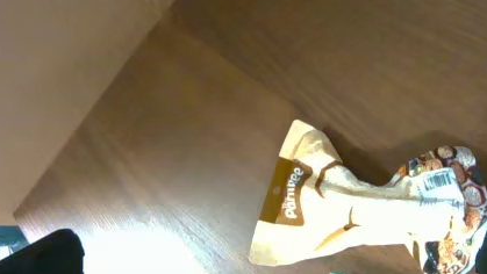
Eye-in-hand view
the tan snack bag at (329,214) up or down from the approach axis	down
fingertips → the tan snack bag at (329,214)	0.273 m
